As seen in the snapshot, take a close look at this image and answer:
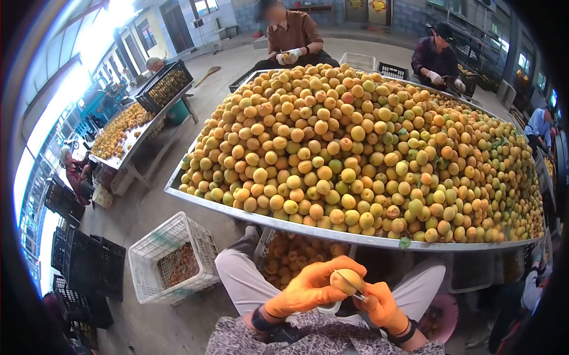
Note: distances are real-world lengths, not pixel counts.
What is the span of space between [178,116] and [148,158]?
1.693 feet

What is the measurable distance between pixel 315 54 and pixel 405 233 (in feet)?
4.385

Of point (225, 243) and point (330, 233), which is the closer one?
point (330, 233)

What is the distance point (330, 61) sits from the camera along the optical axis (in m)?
1.067

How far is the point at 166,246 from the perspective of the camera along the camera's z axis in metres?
0.824

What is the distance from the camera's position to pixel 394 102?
1.712 feet

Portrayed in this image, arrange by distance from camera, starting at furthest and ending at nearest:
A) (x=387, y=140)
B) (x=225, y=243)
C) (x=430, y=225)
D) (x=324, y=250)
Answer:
1. (x=225, y=243)
2. (x=324, y=250)
3. (x=387, y=140)
4. (x=430, y=225)

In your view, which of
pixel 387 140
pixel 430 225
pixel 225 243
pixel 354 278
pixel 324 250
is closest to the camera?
pixel 354 278

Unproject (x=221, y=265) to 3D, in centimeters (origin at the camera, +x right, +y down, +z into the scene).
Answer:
(-21.0, 26.7, 47.4)

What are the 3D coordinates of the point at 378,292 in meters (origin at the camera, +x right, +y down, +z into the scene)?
(0.142, 0.188, 0.227)

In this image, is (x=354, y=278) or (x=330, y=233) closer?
(x=354, y=278)

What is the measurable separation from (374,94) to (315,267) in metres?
0.605

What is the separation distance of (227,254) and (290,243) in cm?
29.0

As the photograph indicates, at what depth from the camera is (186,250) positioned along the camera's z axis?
0.887 metres

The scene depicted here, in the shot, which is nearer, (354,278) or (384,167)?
(354,278)

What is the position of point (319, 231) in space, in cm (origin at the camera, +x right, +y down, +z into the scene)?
(7.5, 14.5, 46.7)

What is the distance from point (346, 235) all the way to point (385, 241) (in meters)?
0.113

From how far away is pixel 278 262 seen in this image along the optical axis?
648mm

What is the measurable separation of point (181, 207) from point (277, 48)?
56.52 inches

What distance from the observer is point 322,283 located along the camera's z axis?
8.83 inches

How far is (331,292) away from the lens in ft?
0.648

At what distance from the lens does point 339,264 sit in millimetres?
224

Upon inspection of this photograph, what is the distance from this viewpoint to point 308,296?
210 millimetres
